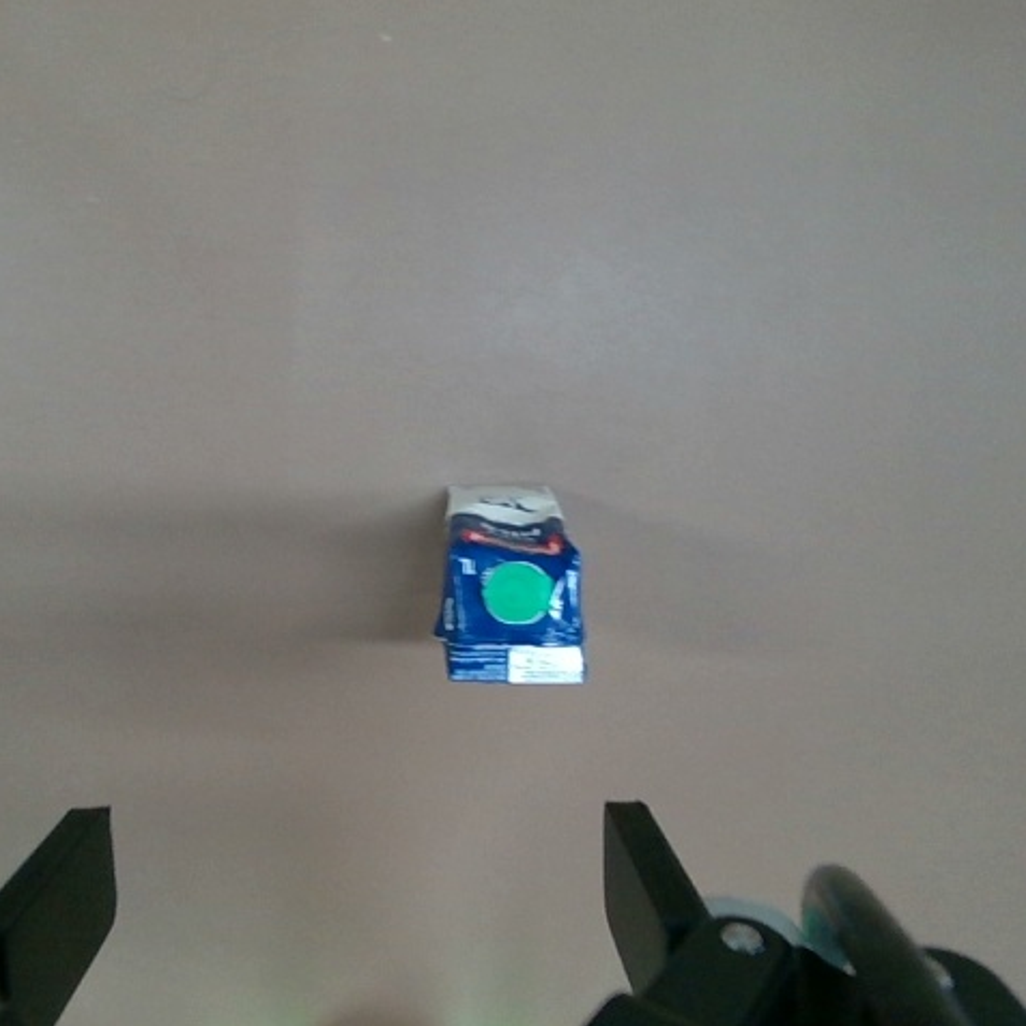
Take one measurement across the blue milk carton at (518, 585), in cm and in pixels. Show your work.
Actual size ≈ 7.0 cm
Edges: (444, 585), (579, 585)
Size in pixels = 579 − 444 = 135 px
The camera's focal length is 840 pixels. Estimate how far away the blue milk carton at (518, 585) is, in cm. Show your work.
Distance from the camera = focal length × actual size ÷ size in pixels = 840 × 7.0 ÷ 135 = 43.6 cm
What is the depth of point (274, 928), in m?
0.676
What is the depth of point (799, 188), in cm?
58.2
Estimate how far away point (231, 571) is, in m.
0.634
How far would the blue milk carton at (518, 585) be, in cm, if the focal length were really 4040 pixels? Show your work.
Distance from the camera = focal length × actual size ÷ size in pixels = 4040 × 7.0 ÷ 135 = 209.5 cm
